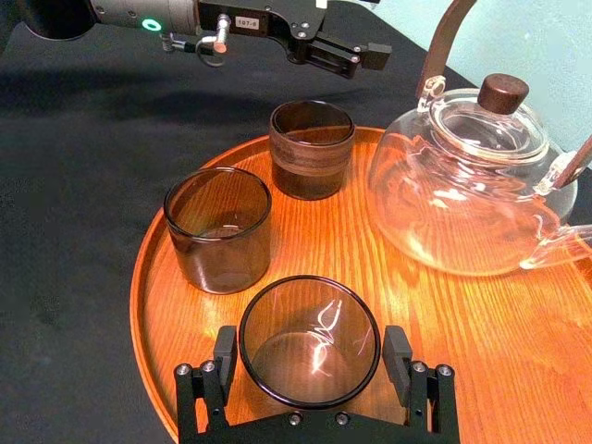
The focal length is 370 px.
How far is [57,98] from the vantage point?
0.42 meters

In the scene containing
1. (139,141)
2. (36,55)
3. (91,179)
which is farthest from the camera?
(36,55)

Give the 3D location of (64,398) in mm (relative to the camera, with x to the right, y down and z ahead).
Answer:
(-130, 95, 200)

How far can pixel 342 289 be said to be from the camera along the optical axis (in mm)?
188

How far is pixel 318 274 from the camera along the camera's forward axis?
264 mm

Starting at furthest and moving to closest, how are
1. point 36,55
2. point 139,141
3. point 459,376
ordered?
point 36,55 → point 139,141 → point 459,376

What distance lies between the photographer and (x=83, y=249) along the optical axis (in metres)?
0.27

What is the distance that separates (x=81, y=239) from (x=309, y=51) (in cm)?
22.8

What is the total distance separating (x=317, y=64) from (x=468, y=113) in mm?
121

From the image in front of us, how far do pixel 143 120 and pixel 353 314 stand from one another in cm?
32.6

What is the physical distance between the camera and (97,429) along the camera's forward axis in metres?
0.19

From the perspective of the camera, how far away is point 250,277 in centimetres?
24.6

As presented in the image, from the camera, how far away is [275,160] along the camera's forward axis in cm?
30.8

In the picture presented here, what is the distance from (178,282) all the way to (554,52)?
0.45 m

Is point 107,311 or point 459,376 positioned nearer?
point 459,376

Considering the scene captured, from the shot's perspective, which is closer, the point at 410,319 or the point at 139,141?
the point at 410,319

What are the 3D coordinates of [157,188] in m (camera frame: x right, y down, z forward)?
(-0.124, -0.035, 0.321)

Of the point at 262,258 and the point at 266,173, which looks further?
the point at 266,173

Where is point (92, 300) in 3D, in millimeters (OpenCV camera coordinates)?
(-138, 49, 243)

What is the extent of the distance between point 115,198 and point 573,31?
1.563ft

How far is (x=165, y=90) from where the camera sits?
0.44 meters

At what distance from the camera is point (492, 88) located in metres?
0.22

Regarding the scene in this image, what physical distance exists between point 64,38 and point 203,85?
7.01 inches
